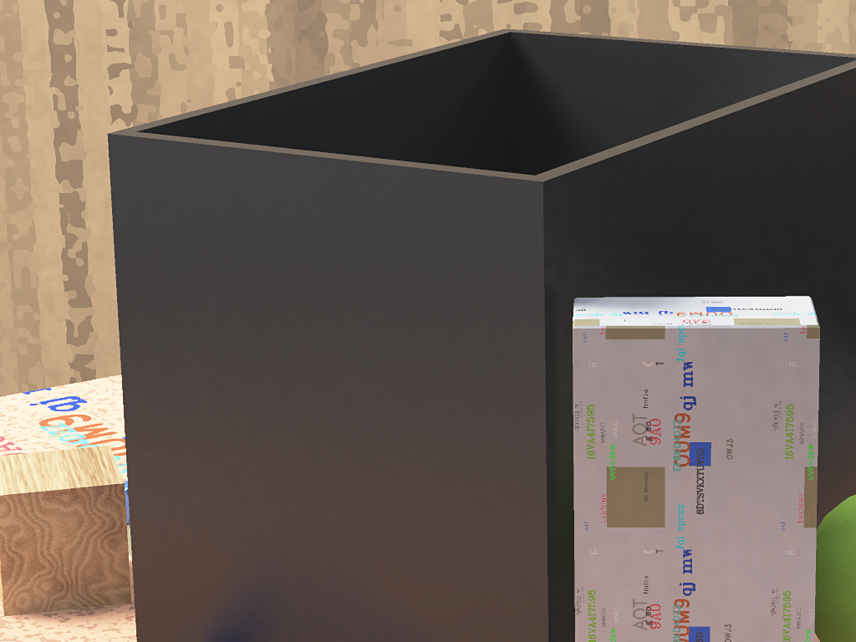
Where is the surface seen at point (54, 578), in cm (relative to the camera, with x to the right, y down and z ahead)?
(-16.2, 11.2, 109.8)

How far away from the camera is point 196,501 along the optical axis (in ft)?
3.336

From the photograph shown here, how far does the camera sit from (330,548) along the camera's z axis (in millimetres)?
984

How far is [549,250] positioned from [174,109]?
2.787 meters

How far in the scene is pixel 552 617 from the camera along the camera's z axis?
0.937m

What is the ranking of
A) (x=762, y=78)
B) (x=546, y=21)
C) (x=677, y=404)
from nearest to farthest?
(x=677, y=404), (x=762, y=78), (x=546, y=21)

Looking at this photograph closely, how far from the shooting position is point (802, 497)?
0.882m

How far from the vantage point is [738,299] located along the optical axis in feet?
2.957

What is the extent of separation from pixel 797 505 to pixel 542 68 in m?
0.395

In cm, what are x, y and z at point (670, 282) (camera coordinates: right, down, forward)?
(9.4, -1.5, 98.3)

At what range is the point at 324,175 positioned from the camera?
3.094 feet

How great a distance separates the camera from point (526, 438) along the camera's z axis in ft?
3.019

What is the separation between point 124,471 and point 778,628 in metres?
0.480

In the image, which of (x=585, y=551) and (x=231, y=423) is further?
(x=231, y=423)

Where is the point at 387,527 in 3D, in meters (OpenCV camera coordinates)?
(-0.015, 0.079, 0.966)

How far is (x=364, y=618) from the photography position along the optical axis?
98.2 centimetres

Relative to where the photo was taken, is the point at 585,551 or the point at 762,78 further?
the point at 762,78

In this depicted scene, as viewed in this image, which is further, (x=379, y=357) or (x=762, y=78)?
(x=762, y=78)

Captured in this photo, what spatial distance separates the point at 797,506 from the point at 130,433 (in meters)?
0.290

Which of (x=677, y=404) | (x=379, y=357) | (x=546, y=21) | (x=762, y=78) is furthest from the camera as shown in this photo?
(x=546, y=21)

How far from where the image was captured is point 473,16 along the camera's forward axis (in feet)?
11.558

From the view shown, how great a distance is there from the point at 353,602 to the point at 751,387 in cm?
19.9
